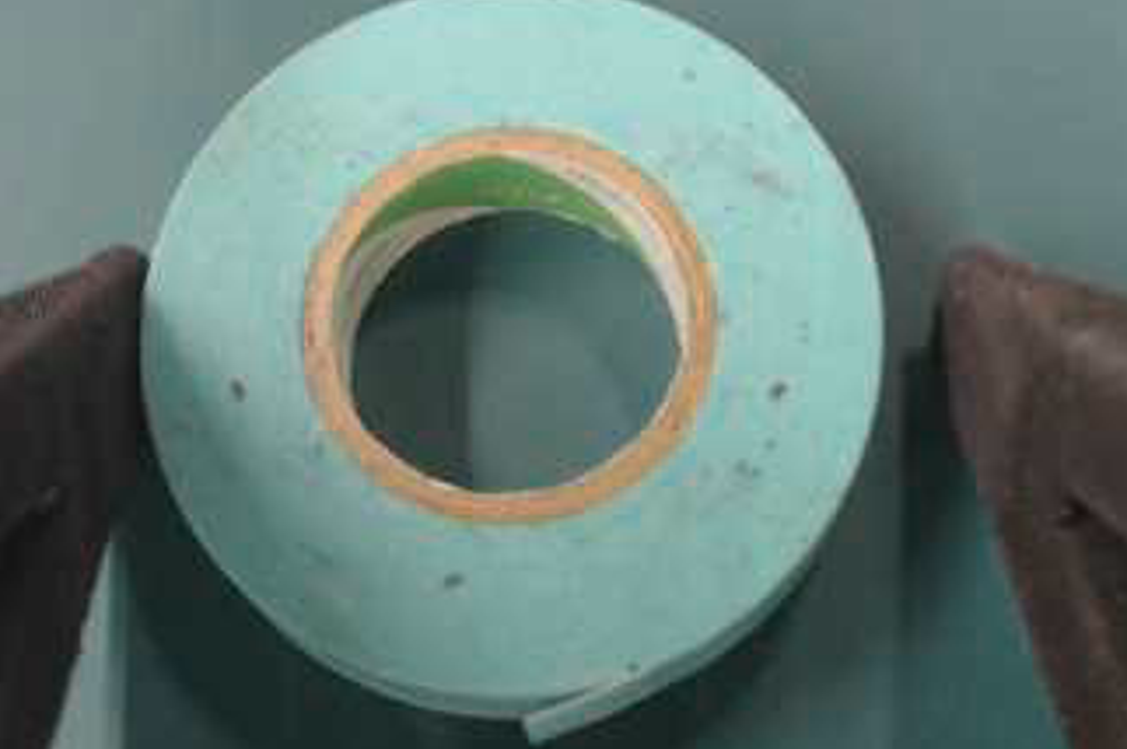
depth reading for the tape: 0.156 m
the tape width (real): 0.053 m
